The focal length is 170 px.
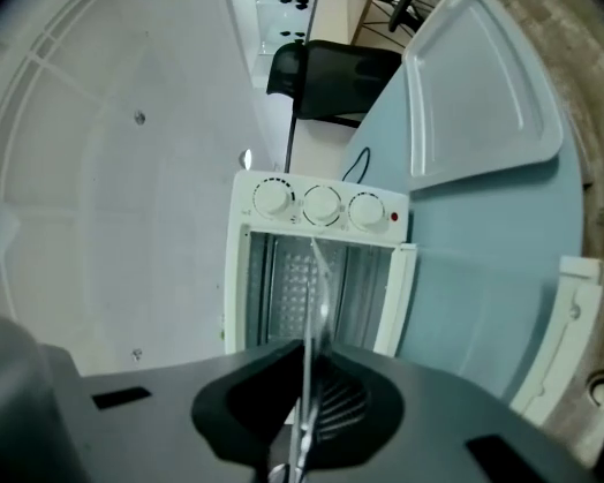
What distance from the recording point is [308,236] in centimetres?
22.9

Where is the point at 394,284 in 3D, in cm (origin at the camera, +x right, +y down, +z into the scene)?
(13.7, 6.2, 23.3)

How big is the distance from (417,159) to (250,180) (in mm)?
254

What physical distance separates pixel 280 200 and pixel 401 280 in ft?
0.648

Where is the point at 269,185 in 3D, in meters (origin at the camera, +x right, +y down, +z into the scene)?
(-0.041, -0.072, 0.214)

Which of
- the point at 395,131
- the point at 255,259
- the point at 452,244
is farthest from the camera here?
the point at 395,131

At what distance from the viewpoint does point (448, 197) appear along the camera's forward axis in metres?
0.185

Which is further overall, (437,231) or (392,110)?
(392,110)

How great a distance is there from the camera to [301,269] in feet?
1.485

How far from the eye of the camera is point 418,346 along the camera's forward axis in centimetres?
19.2

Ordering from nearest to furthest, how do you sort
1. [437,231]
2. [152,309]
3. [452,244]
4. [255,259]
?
1. [452,244]
2. [437,231]
3. [255,259]
4. [152,309]

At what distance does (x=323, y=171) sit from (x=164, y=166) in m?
3.415

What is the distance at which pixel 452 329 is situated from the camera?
0.489ft

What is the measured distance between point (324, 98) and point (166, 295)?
412.2 cm

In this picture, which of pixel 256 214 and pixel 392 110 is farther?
pixel 392 110

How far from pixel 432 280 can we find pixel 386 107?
0.428m

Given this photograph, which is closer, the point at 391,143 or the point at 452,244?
the point at 452,244

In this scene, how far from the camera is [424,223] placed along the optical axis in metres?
0.229

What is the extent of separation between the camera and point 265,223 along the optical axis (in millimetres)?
219

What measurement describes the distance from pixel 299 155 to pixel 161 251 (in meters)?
3.480

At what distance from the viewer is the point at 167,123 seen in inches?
96.50

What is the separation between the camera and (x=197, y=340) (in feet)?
10.519

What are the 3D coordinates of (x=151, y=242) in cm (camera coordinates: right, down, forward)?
(-275.8, -1.9, 263.7)
